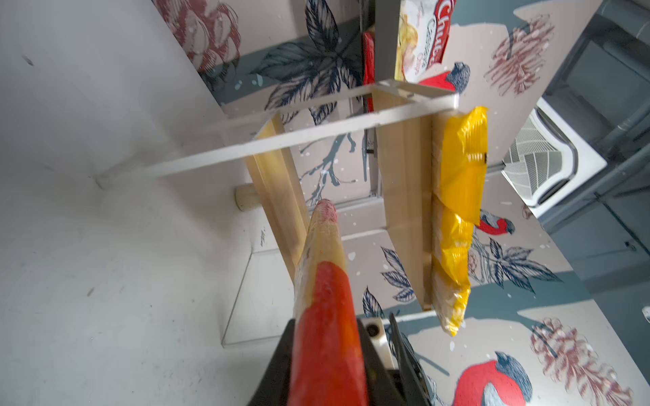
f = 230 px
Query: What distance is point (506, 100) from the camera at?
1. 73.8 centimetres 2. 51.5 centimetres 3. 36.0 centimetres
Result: 1.
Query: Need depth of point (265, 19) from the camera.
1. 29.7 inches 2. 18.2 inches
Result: 2.
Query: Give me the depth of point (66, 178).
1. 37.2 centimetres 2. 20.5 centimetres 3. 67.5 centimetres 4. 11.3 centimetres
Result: 2.
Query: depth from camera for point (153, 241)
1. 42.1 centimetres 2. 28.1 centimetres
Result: 2.
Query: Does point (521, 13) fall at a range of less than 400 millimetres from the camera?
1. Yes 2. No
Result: 2.
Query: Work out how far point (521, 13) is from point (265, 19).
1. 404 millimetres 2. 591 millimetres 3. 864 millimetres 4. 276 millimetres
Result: 2.
